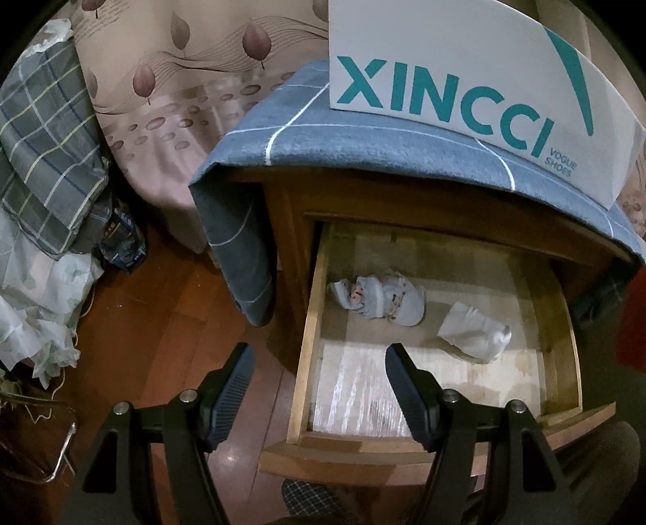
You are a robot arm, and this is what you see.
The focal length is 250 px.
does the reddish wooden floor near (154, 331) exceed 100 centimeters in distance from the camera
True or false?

False.

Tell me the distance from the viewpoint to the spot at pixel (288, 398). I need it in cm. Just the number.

48.1

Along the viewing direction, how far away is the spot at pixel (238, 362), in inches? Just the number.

3.7

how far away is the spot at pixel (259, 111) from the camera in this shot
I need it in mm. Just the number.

149

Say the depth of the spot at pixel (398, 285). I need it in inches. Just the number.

10.8

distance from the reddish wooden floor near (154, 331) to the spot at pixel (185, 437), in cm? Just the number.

66.5

